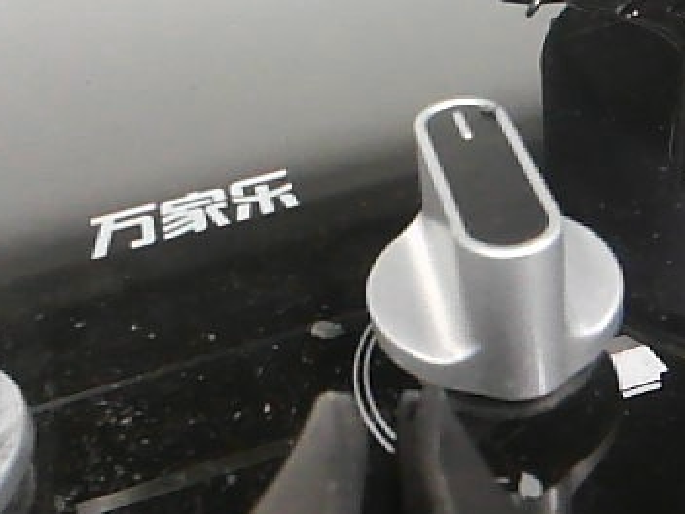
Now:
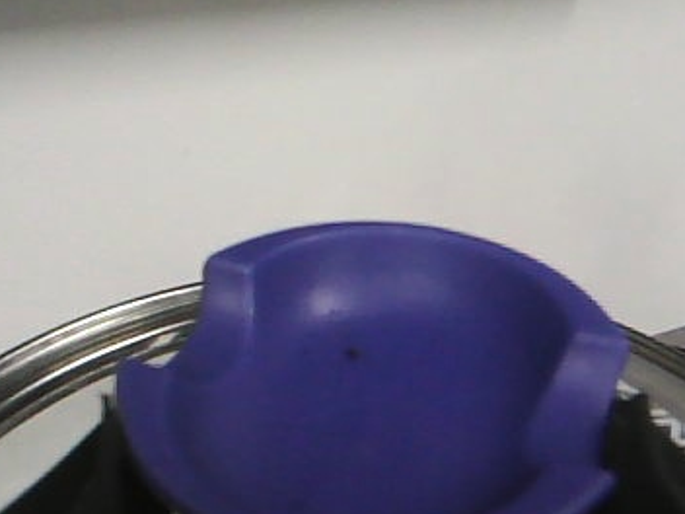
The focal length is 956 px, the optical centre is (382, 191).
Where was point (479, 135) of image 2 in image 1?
out of view
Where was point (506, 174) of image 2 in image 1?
out of view
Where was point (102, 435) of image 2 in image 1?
on the gripper
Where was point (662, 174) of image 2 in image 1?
out of view
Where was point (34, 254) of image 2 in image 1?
out of view
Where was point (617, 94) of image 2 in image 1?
out of view
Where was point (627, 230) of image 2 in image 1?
out of view
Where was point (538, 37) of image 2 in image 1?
out of view
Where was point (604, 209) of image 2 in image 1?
out of view
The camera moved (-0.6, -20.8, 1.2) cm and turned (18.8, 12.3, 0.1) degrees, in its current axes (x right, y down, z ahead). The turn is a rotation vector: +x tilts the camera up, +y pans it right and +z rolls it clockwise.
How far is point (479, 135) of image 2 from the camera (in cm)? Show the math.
Same point in image 1: out of view, so can't triangulate
Depth ≈ 56.7 cm
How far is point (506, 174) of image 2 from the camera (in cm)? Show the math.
Same point in image 1: out of view, so can't triangulate
Depth ≈ 58.4 cm
